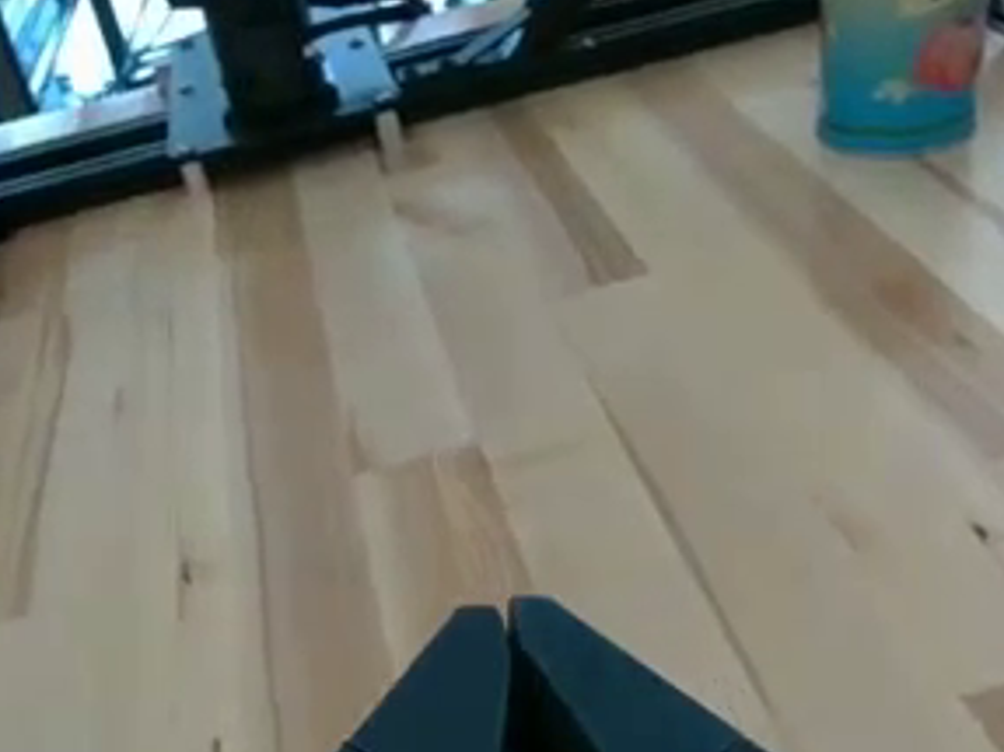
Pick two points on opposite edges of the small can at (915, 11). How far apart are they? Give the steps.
Actual size ~ 6.2 cm
Edge pixels: (822, 10), (983, 13)
Size in pixels = sqrt((983 - 822)**2 + (13 - 10)**2) = 161 px
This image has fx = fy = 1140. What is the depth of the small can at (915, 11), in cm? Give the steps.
Distance from the camera = focal length * actual size / size in pixels = 1140 * 6.2 / 161 = 43.9 cm
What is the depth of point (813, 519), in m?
0.33
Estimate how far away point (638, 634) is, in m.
0.31
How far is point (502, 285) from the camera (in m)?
0.47
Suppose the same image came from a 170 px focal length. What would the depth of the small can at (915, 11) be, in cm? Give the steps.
Distance from the camera = focal length * actual size / size in pixels = 170 * 6.2 / 161 = 6.5 cm
